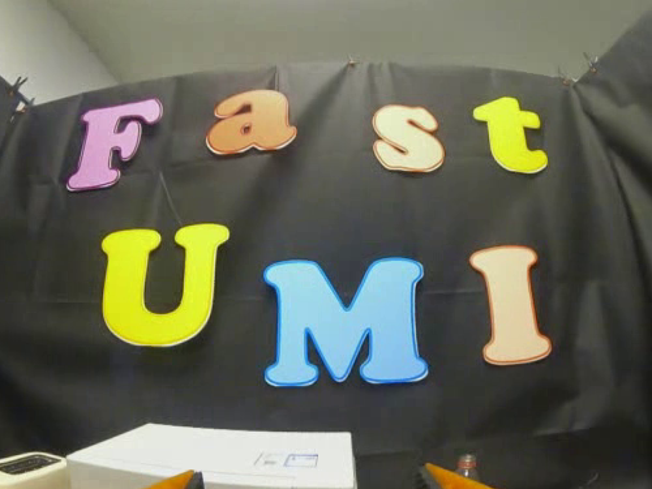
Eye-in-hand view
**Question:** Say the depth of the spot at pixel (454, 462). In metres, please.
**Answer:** 0.738 m.

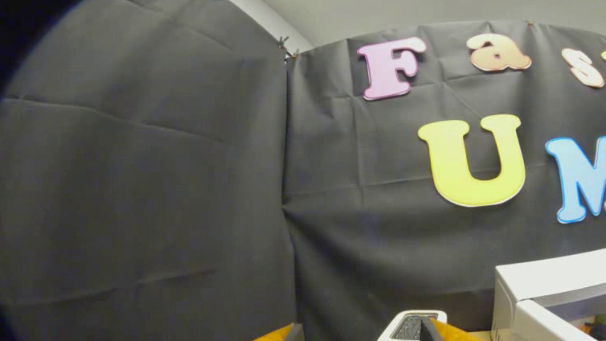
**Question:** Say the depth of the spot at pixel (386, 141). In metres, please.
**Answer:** 0.862 m.

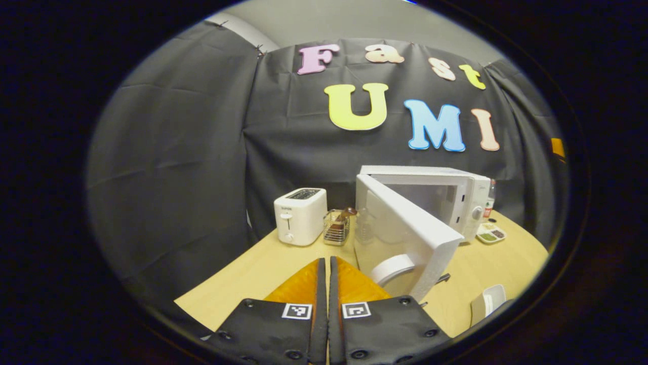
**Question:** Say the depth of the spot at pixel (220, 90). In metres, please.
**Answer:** 0.615 m.

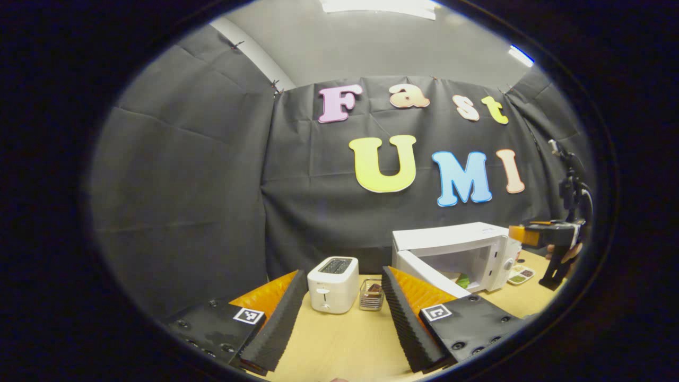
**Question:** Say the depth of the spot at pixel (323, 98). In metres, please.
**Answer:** 0.986 m.

